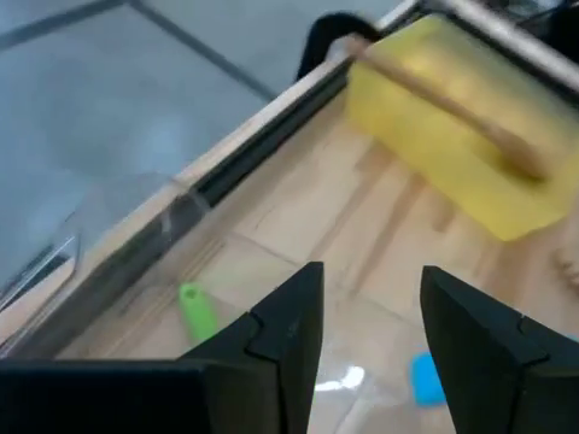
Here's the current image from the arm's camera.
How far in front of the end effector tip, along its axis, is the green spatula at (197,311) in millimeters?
Roughly 150 millimeters

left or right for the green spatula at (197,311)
Left

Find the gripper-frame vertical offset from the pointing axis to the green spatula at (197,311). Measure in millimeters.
105 millimeters down

